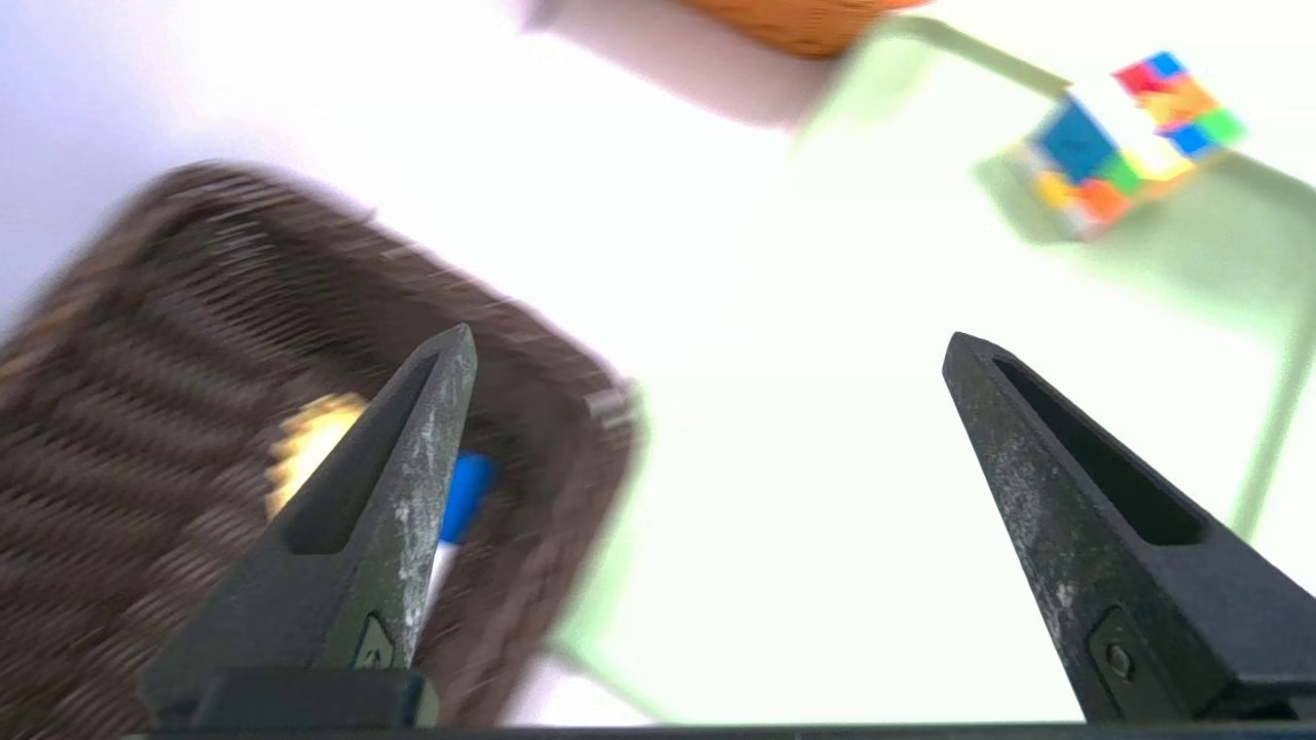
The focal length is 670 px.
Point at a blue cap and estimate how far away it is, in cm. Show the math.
Pixel: (466, 500)
Opposite edges: (448, 546), (479, 454)
Size in the image = √((479 - 448)² + (546 - 454)²) = 97 px
Physical size ≈ 4.1 cm
Distance from the camera = focal length · physical size / size in the image = 670 · 4.1 / 97 = 28.3 cm
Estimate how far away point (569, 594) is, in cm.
19.8
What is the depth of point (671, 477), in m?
0.31
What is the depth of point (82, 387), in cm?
23.0
